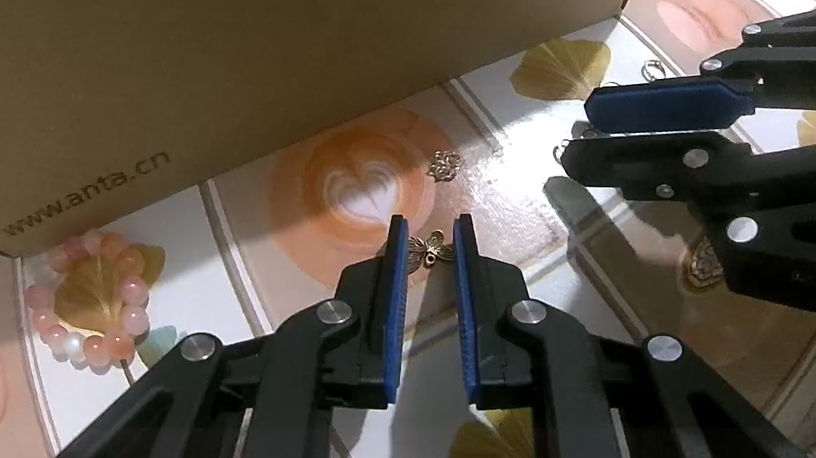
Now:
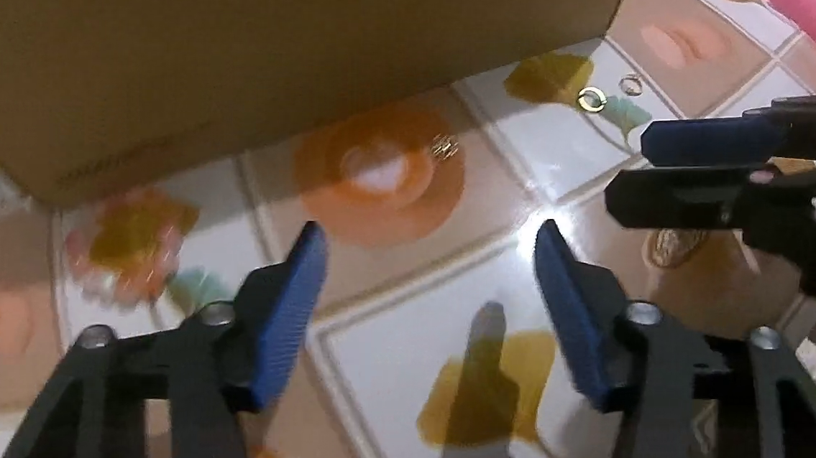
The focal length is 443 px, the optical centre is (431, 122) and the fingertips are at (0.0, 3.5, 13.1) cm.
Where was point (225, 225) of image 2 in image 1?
[196, 272]
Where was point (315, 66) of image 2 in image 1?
[279, 76]
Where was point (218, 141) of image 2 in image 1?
[181, 171]
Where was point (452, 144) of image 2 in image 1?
[455, 160]
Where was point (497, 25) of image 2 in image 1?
[498, 9]
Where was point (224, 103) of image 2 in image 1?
[175, 130]
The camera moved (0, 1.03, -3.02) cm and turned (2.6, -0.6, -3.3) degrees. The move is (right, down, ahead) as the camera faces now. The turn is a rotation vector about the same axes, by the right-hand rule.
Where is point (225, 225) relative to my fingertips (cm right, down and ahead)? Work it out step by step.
Match in image 1: (196, 272)
Lens distortion: too large to triangulate
Estimated depth ~ 14.7 cm
Right of the camera ~ -7.6 cm
Down from the camera ~ 3.8 cm
From the fingertips = (right, down, depth) - fingertips = (-7.6, 3.8, 14.7) - (0.0, 3.5, 13.1) = (-7.6, 0.3, 1.6) cm
Would closing now pinch that exact spot? no
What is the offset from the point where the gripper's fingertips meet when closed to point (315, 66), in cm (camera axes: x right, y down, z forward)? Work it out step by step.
Match in image 1: (279, 76)
Lens distortion: too large to triangulate
Estimated depth ~ 15.2 cm
Right of the camera = (x - centre x) * depth / focal length = (315 - 431) * 15.2 / 443 = -4.0 cm
Down from the camera = (y - centre y) * depth / focal length = (66 - 122) * 15.2 / 443 = -1.9 cm
From the fingertips = (right, down, depth) - fingertips = (-4.0, -1.9, 15.2) - (0.0, 3.5, 13.1) = (-4.0, -5.4, 2.1) cm
Would closing now pinch that exact spot? no
